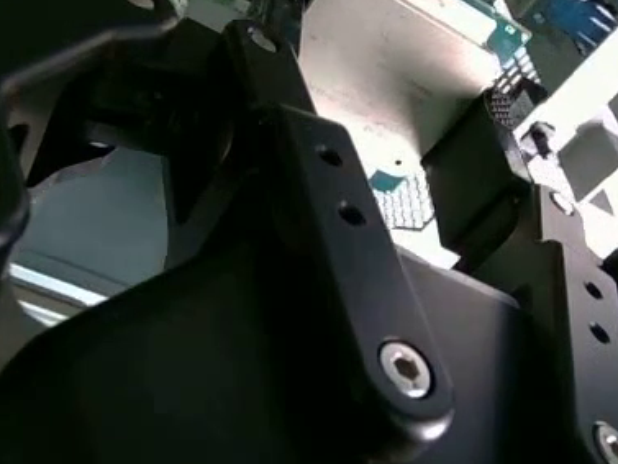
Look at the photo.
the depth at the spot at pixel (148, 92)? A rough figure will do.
11 cm.
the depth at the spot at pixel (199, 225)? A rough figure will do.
11 cm.
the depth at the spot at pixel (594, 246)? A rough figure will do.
47 cm.
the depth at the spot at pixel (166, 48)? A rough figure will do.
11 cm.
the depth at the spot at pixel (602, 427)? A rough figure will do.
8 cm.
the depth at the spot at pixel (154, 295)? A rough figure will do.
7 cm.
